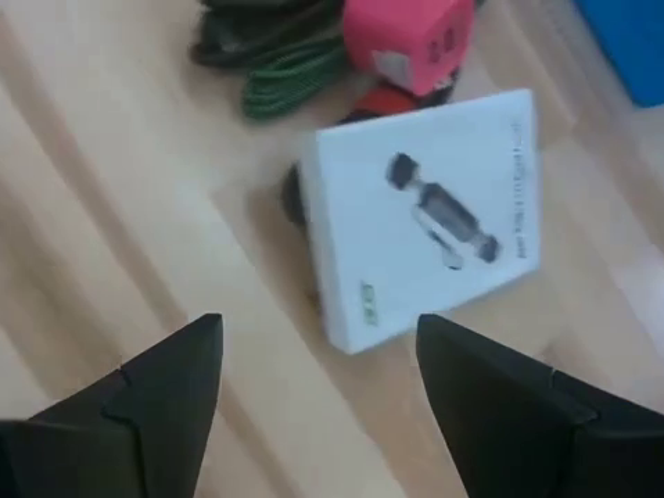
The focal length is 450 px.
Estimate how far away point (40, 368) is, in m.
0.152
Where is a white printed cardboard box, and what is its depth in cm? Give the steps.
Position in the image: (420, 179)
Opposite edges: (409, 114), (448, 309)
Size in pixels = √((448 − 409)² + (309 − 114)²) = 199 px
Real size ≈ 8.2 cm
Distance = focal length × real size ÷ size in pixels = 450 × 8.2 ÷ 199 = 18.5 cm
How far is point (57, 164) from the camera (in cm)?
16.6
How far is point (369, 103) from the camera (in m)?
0.197
